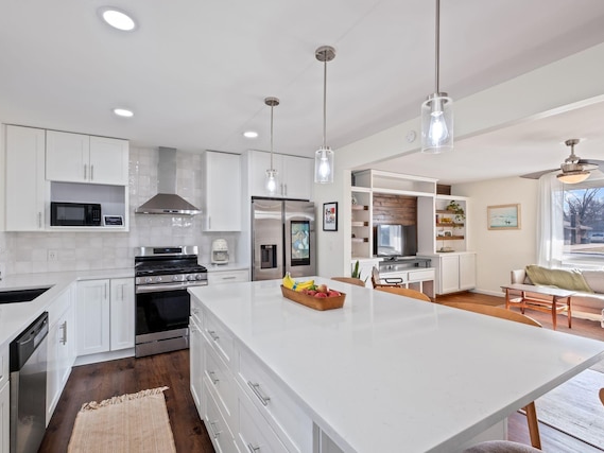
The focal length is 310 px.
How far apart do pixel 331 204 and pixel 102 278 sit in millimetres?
2681

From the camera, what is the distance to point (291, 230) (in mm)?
4025

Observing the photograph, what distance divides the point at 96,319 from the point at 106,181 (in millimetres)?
1441

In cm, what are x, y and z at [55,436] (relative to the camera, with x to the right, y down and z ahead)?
(-160, 136, 198)

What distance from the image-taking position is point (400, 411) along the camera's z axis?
74cm

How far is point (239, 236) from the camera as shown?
4.29m

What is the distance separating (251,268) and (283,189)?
1.13 m

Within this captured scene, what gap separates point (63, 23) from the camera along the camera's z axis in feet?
5.04

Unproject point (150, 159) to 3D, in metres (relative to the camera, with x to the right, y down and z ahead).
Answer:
(-1.92, -0.85, 3.89)

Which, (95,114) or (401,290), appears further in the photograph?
(95,114)

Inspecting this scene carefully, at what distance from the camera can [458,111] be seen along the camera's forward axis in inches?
96.5

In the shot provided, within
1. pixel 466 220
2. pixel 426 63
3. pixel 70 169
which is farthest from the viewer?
pixel 466 220

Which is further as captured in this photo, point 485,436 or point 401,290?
point 401,290

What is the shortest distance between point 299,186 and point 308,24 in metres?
2.74

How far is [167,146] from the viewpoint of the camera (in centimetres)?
379

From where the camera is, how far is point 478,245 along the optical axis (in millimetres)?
6810

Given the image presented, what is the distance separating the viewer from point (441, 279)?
19.8ft

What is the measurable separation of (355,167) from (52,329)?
316 cm

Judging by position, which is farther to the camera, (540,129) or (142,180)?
(142,180)

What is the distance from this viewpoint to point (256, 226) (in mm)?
3830

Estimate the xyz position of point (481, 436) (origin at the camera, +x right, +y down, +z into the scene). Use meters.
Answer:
(0.65, 0.76, 1.13)

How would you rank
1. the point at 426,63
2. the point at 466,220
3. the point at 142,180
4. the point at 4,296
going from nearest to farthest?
1. the point at 426,63
2. the point at 4,296
3. the point at 142,180
4. the point at 466,220

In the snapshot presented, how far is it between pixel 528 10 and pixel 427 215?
4994 millimetres
